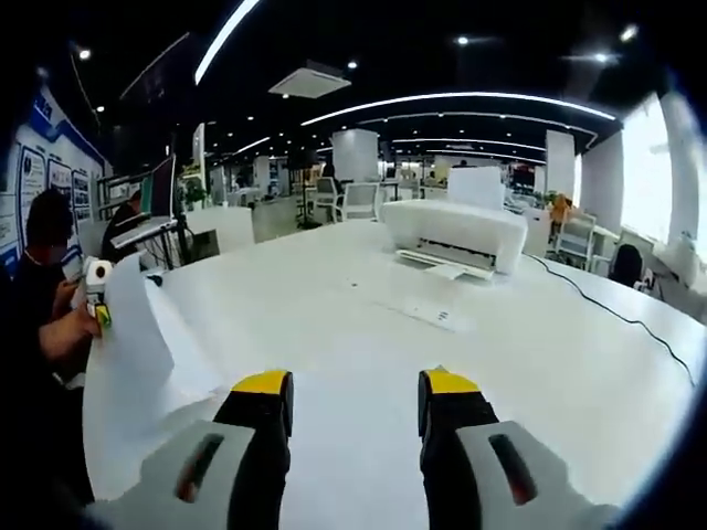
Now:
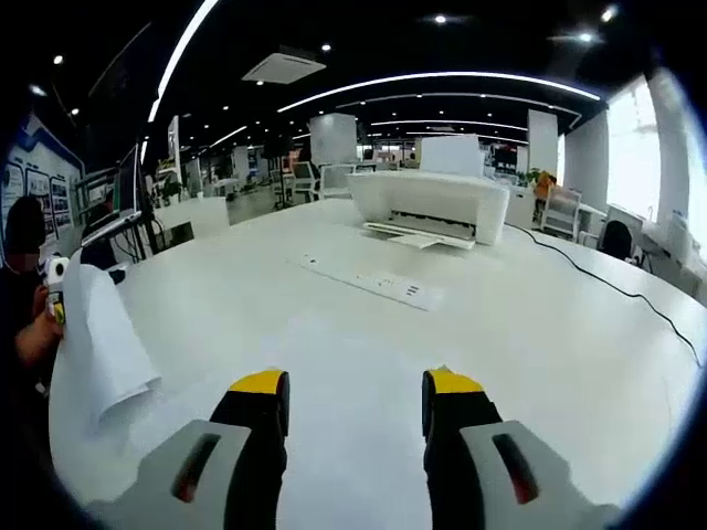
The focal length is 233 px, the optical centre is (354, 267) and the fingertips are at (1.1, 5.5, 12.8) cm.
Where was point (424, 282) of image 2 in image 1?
[452, 308]
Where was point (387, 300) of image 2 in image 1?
[416, 324]
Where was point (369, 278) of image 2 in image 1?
[401, 304]
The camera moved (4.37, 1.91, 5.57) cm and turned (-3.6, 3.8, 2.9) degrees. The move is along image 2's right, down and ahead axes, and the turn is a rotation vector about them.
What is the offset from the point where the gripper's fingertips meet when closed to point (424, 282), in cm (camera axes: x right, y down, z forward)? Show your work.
In image 1: (452, 308)
Lens distortion: too large to triangulate
Estimated depth ≈ 35.7 cm
Right of the camera ≈ 11.1 cm
Down from the camera ≈ 2.2 cm
Offset = (right, down, depth) - fingertips = (11.1, 2.2, 35.7) - (1.1, 5.5, 12.8) = (10.0, -3.3, 22.9) cm
Between the fingers? no
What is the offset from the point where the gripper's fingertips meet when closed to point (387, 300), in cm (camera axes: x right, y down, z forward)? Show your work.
In image 1: (416, 324)
Lens distortion: too large to triangulate
Estimated depth ≈ 31.5 cm
Right of the camera = (x - centre x) * depth / focal length = (387 - 354) * 31.5 / 233 = 4.5 cm
Down from the camera = (y - centre y) * depth / focal length = (300 - 267) * 31.5 / 233 = 4.5 cm
Offset = (right, down, depth) - fingertips = (4.5, 4.5, 31.5) - (1.1, 5.5, 12.8) = (3.4, -1.0, 18.7) cm
Between the fingers? no
